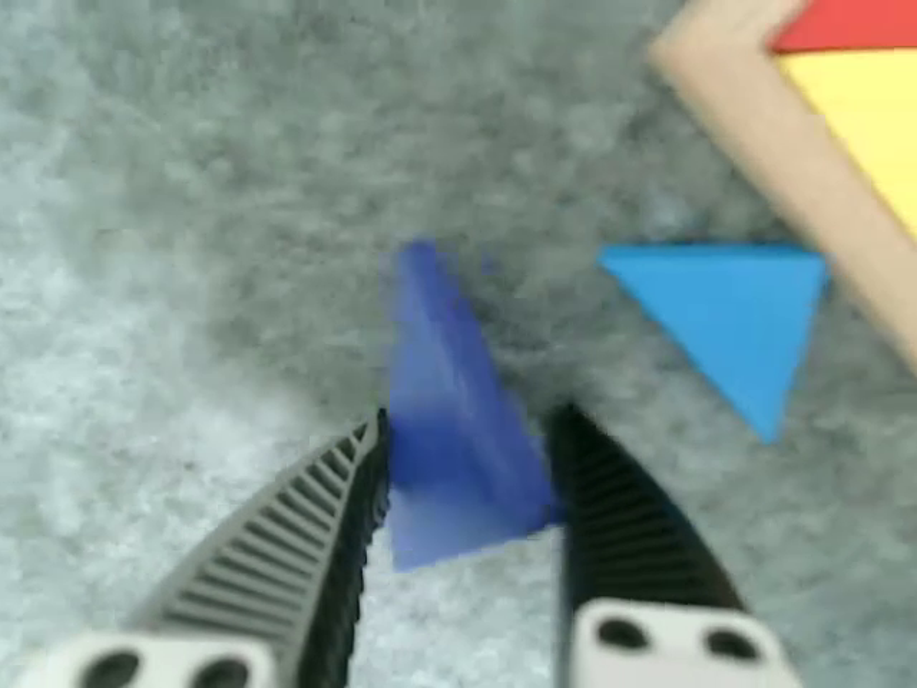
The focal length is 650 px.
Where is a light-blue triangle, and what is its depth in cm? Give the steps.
Position in the image: (724, 323)
Endpoints: (684, 348), (794, 246)
Size in the image = √((794 - 684)² + (348 - 246)²) = 150 px
Physical size ≈ 2.1 cm
Depth = focal length · physical size / size in the image = 650 · 2.1 / 150 = 9.1 cm
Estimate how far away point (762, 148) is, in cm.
8.6
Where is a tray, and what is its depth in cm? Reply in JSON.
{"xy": [745, 129], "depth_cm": 8.6}
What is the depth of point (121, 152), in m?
0.092
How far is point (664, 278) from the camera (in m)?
0.095
